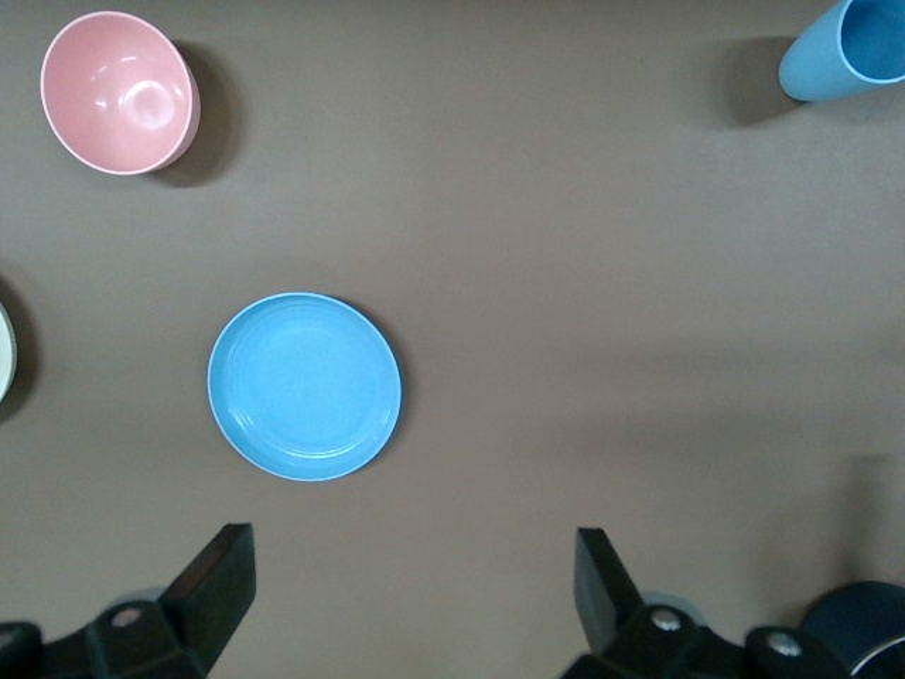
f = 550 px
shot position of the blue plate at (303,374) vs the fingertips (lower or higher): Higher.
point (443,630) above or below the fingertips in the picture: Below.
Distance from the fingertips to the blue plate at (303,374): 0.437 m.
